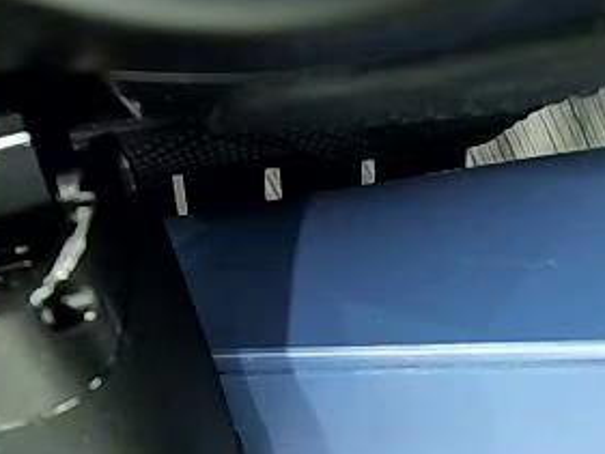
how about the spot at pixel (328, 229), is it farther than 5 inches from the camera
No

how about the spot at pixel (384, 379), is it farther than 8 inches from the camera
No

how about the spot at pixel (575, 248), is it farther than 2 inches from the camera
Yes

how about the spot at pixel (532, 375), is it farther than 1 inch from the camera
Yes

how about the spot at pixel (197, 252), is it farther than 2.3 inches from the camera
Yes

